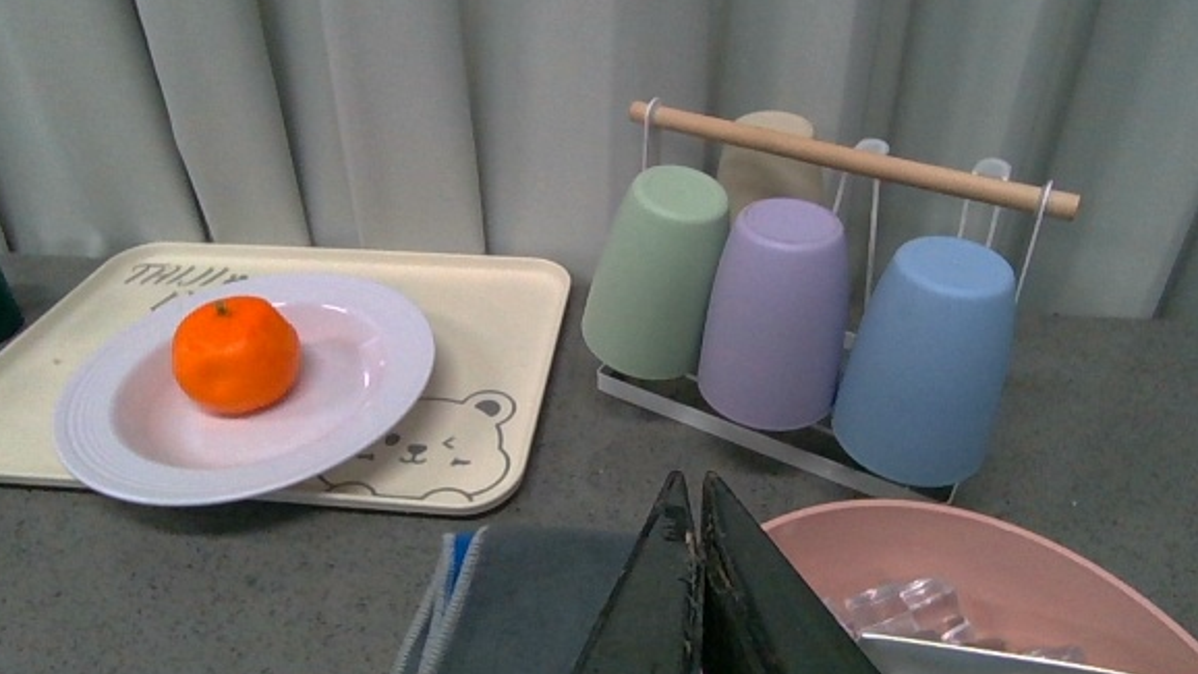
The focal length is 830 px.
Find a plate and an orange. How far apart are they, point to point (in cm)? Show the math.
Plate: at (135, 438), depth ≈ 47.7 cm
Orange: at (233, 349), depth ≈ 49.5 cm
Gap across the image ≈ 7.1 cm
Depth gap = 49.5 − 47.7 = 1.8 cm
Total distance = √(gap across the image² + depth gap²) = √(7.1² + 1.8²) = 7.3 cm
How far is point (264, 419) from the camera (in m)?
0.523
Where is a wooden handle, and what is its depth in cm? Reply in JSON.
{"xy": [1020, 195], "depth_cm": 40.4}
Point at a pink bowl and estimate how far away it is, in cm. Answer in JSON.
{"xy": [1033, 594], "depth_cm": 32.2}
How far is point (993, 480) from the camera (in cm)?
48.2
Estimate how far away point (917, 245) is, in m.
0.390
